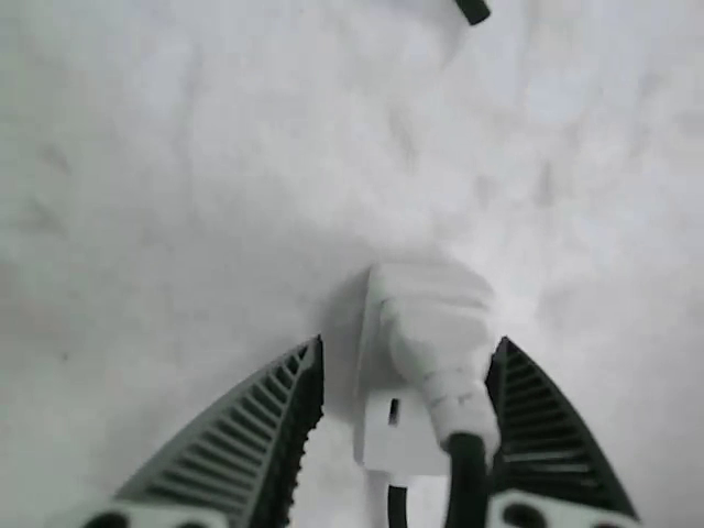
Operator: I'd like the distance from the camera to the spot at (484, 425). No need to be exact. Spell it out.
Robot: Nine centimetres
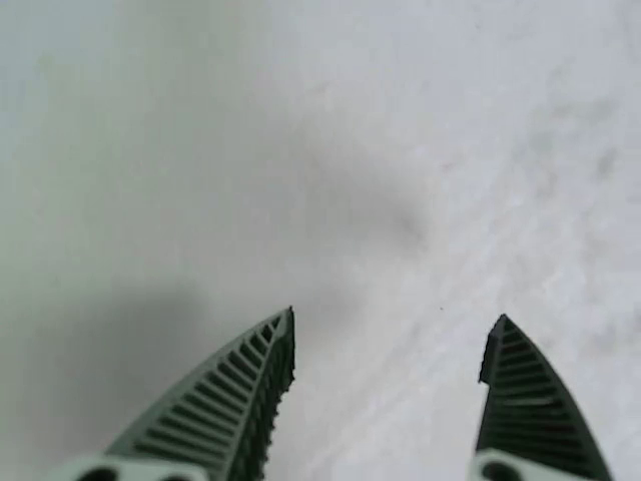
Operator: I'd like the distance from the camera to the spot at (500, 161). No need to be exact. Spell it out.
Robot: Fifteen centimetres
